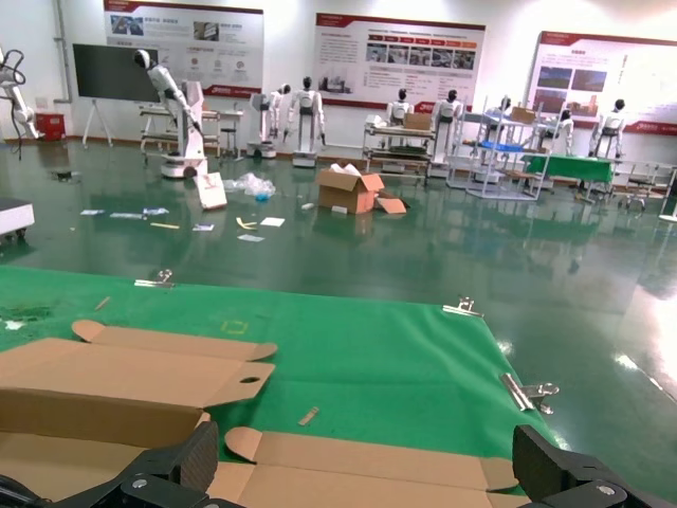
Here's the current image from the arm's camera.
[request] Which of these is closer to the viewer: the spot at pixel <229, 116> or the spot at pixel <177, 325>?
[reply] spot at pixel <177, 325>
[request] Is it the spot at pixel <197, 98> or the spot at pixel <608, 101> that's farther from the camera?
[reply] spot at pixel <608, 101>
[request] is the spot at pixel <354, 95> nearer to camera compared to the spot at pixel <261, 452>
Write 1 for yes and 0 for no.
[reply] 0
